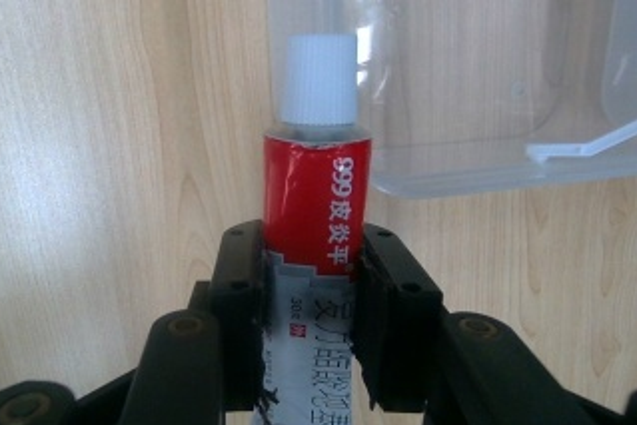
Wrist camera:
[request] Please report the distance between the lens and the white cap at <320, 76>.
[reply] Approx. 8 centimeters
